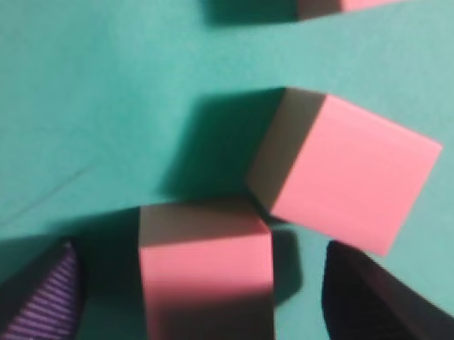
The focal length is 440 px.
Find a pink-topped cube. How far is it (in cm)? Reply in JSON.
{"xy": [337, 170], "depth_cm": 9.8}
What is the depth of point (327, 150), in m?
0.097
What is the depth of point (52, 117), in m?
0.119
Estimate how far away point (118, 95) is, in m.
0.119
